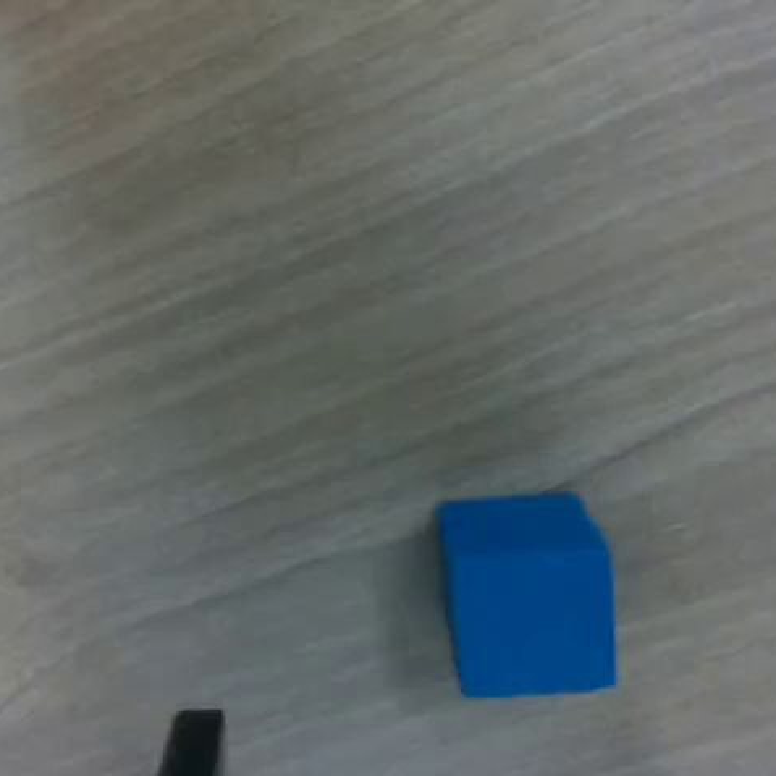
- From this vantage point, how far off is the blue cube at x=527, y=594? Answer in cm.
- 15.8 cm.
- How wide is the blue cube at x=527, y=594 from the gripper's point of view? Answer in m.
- 0.026 m.
